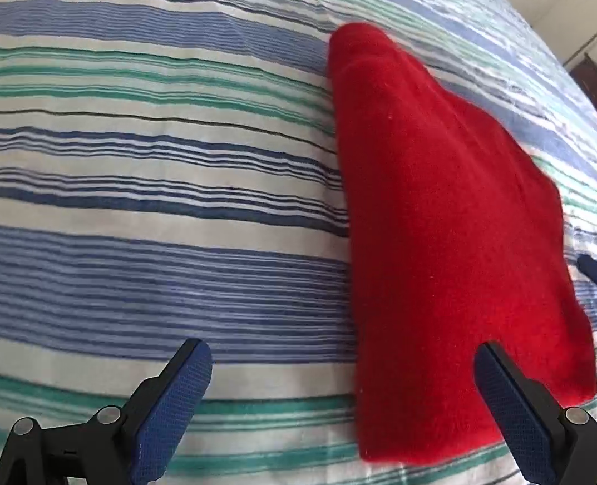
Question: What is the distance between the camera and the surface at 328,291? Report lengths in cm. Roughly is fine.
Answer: Somewhere near 15 centimetres.

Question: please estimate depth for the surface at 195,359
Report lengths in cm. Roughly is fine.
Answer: Depth: 9 centimetres.

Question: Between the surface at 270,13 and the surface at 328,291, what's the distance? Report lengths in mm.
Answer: Roughly 238 millimetres in a straight line.

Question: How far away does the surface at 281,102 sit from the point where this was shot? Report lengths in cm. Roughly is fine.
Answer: Depth: 20 centimetres.

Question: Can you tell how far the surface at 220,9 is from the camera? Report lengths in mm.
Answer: I'd say 228 millimetres.

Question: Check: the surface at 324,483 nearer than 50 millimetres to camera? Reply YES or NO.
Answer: NO

